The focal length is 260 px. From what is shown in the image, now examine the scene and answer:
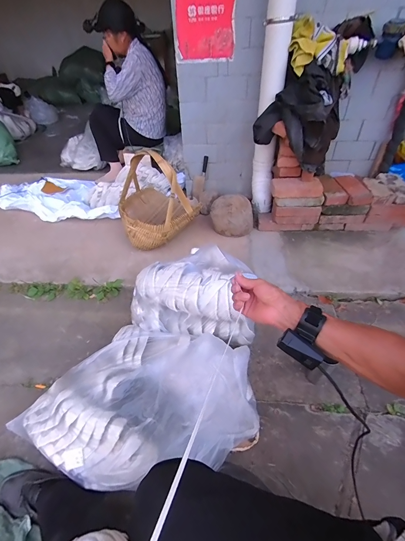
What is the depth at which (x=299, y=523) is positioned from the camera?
1.235ft

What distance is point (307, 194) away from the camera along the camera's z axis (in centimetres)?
138.6

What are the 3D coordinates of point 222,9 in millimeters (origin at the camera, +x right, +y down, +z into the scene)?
(87, -1150, 1167)

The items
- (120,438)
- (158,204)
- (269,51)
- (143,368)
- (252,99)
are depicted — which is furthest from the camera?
(158,204)

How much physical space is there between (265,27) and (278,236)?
92.7 cm

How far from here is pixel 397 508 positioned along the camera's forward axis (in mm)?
682

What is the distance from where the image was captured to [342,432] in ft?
2.659

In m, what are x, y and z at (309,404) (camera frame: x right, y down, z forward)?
(0.353, 0.440, 0.873)

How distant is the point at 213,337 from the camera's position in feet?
2.543

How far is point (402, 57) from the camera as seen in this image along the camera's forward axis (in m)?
1.132

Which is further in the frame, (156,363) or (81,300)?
(81,300)

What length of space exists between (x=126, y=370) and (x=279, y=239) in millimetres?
1041

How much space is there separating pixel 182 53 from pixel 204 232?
867 mm

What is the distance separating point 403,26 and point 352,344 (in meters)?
1.417

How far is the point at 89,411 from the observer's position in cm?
68.3

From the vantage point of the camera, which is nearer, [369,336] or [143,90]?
[369,336]

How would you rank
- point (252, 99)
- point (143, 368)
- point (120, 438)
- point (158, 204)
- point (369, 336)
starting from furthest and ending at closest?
point (158, 204) > point (252, 99) > point (143, 368) > point (120, 438) > point (369, 336)

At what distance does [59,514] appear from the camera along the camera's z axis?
54.3cm

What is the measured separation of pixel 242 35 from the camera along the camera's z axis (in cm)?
121.7

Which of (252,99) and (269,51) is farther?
(252,99)

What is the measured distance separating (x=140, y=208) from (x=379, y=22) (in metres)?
1.403

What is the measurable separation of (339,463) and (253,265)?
848 millimetres

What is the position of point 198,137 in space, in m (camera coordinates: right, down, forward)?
(-0.022, -0.777, 1.545)
